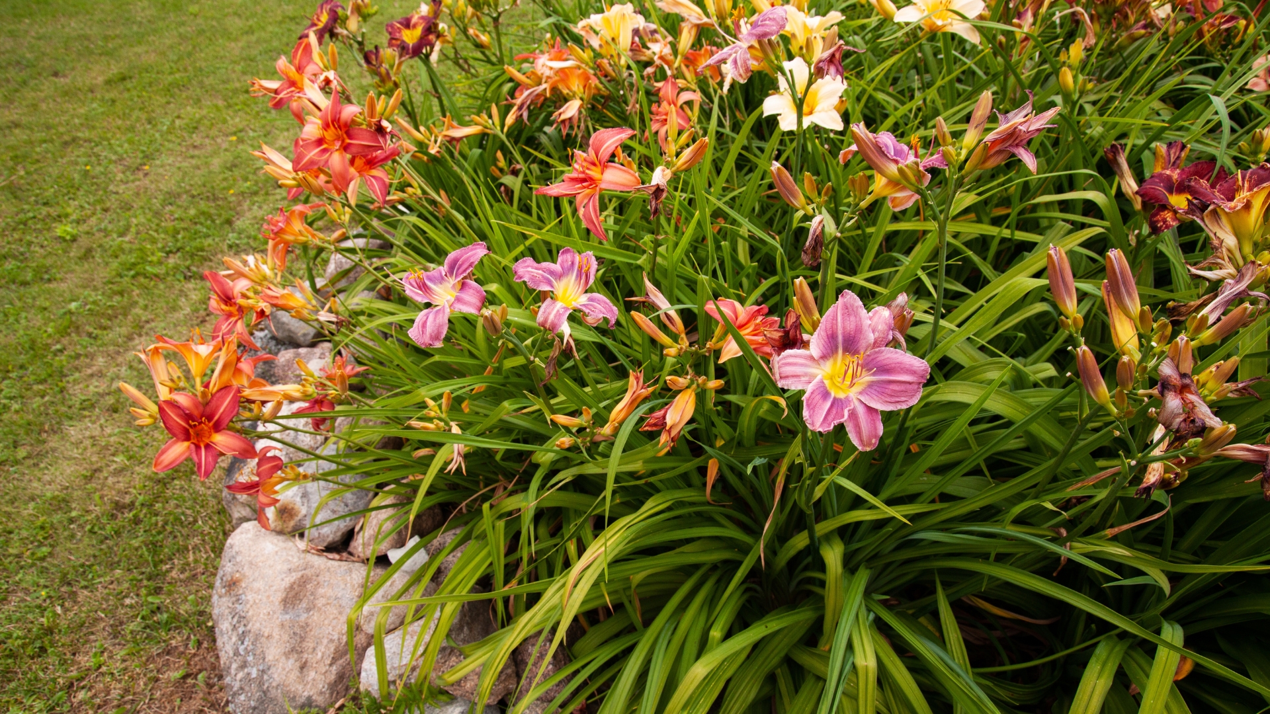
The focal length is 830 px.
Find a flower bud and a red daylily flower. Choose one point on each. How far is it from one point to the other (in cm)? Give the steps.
Flower bud: at (1120, 325), depth ≈ 79.7 cm
Red daylily flower: at (596, 177), depth ≈ 104.2 cm
Offset in the image plane ≈ 55.2 cm
Depth offset = 104.2 - 79.7 = 24.5 cm
Straight-line distance = √(offset in the image plane² + depth offset²) = √(55.2² + 24.5²) = 60.4 cm
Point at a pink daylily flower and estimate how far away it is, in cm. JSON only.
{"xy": [852, 373], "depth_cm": 77.2}
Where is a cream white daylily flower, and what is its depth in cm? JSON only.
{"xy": [810, 99], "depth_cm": 109.0}
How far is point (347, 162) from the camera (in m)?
1.141
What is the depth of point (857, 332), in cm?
77.0
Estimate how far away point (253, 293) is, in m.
1.252
